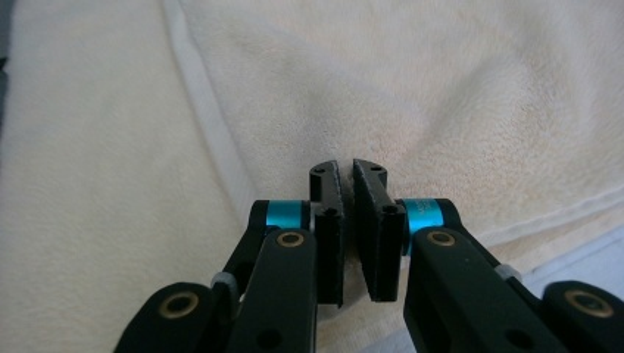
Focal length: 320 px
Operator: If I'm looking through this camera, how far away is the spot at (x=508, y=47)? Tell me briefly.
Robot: Looks like 0.183 m.
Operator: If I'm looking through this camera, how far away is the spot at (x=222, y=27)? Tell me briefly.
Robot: Looks like 0.205 m.
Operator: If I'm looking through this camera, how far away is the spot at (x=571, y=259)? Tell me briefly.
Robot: Looks like 0.125 m.
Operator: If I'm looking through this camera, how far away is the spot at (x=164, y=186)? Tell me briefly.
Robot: Looks like 0.155 m.
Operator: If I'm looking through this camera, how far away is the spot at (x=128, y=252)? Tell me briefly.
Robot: Looks like 0.140 m.
